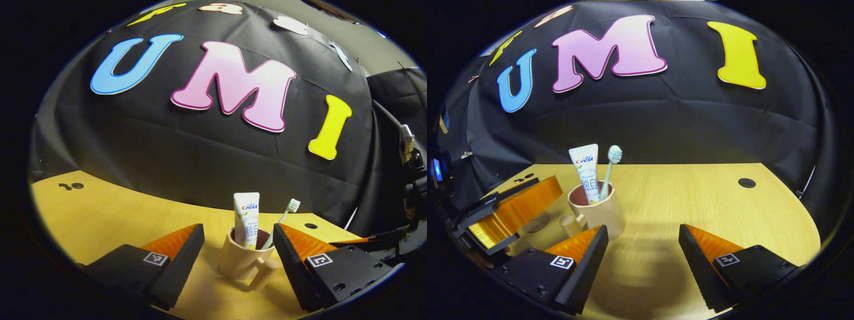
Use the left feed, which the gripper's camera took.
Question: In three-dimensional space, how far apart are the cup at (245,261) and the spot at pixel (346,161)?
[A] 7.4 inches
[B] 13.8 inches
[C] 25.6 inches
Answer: [C]

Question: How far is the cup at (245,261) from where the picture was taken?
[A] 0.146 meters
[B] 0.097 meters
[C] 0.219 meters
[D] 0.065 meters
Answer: [A]

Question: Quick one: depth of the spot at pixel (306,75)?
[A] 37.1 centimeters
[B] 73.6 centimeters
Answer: [A]

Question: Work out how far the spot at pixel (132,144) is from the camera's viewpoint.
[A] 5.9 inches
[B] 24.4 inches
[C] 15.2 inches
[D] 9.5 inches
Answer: [C]

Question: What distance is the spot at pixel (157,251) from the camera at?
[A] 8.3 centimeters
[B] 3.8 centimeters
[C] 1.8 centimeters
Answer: [A]

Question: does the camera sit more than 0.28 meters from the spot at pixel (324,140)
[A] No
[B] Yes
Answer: [B]

